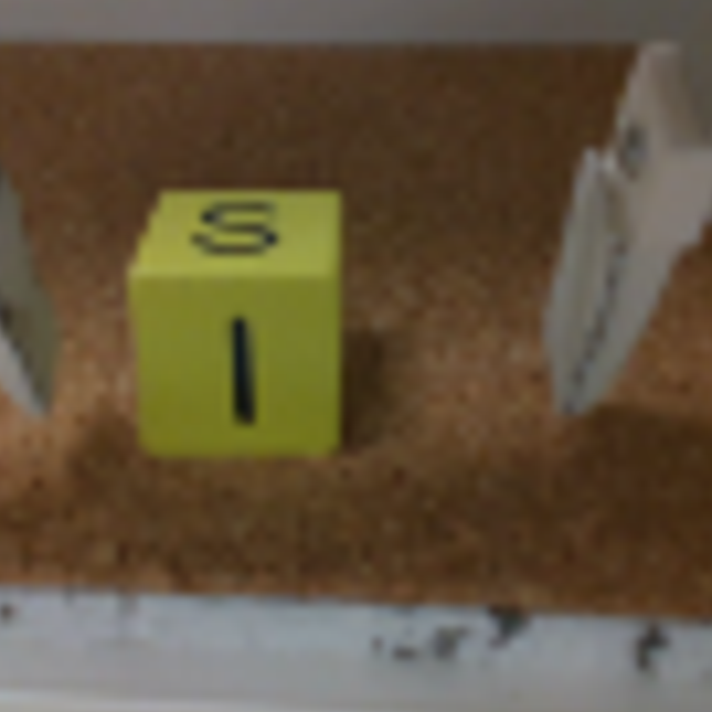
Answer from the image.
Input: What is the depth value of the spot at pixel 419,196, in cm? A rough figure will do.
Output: 27 cm
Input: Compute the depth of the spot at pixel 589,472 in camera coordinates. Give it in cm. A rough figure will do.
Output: 18 cm
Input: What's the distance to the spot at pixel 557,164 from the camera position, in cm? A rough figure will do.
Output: 29 cm
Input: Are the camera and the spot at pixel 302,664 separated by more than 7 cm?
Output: yep
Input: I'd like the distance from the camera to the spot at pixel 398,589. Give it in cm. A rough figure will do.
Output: 16 cm
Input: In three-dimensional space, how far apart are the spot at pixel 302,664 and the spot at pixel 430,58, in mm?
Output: 267 mm
